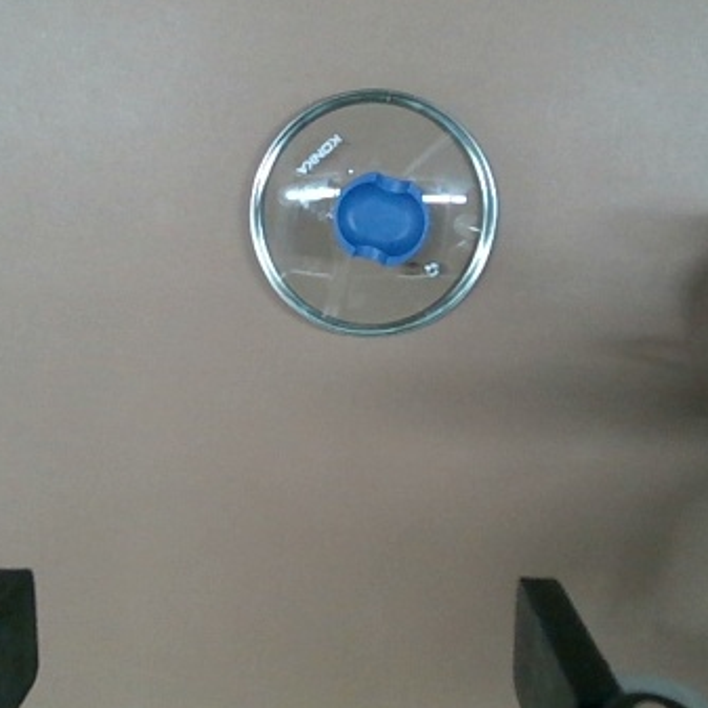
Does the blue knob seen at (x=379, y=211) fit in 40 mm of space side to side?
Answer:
No
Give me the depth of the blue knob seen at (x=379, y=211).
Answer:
52.5 cm
